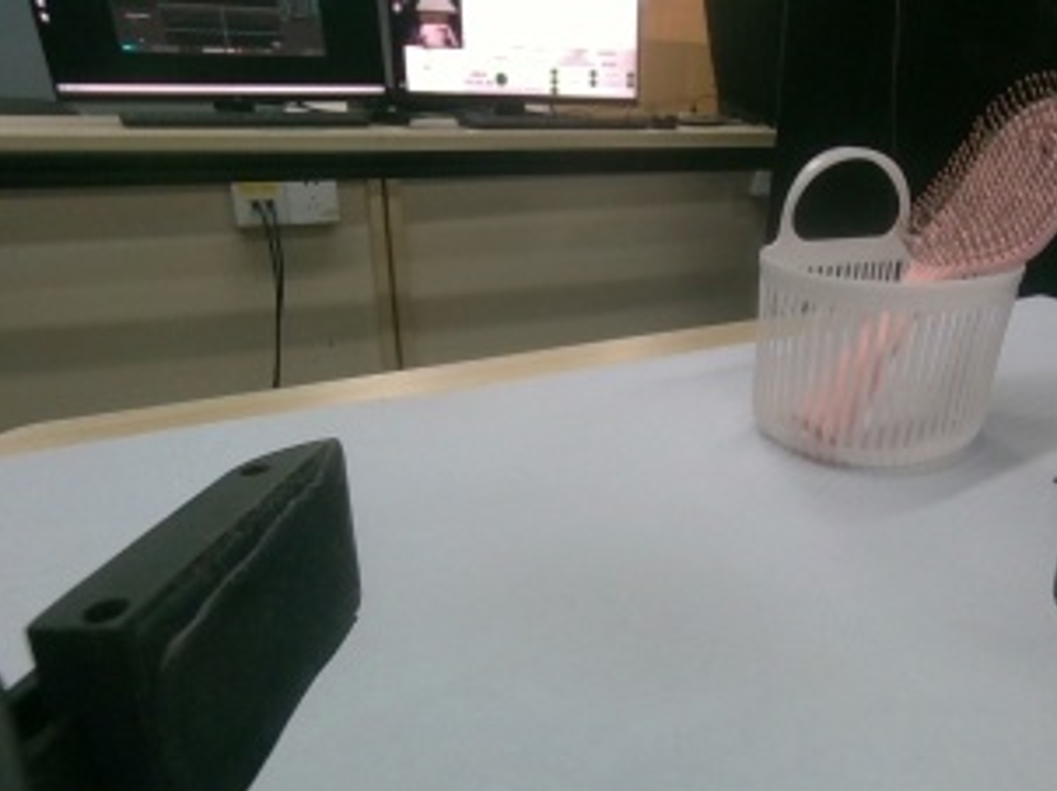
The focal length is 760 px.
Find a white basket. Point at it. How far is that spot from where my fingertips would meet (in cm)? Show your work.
Where the fingertips would meet: at (696, 470), depth ≈ 11.4 cm
White basket: at (880, 348), depth ≈ 33.6 cm
Forward = object depth - fingertip depth = 33.6 - 11.4 = 22.2 cm
Right of the fingertips ≈ 10.0 cm
Down from the fingertips ≈ -3.9 cm
Straight-line distance = sqrt(forward^2 + right^2 + down^2) = sqrt(22.2^2 + 10.0^2 + (-3.9)^2) = 24.7 cm
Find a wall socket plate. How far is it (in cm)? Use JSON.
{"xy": [306, 204], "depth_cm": 132.3}
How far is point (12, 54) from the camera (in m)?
2.008
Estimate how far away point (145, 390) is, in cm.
133.5
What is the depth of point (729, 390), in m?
0.452
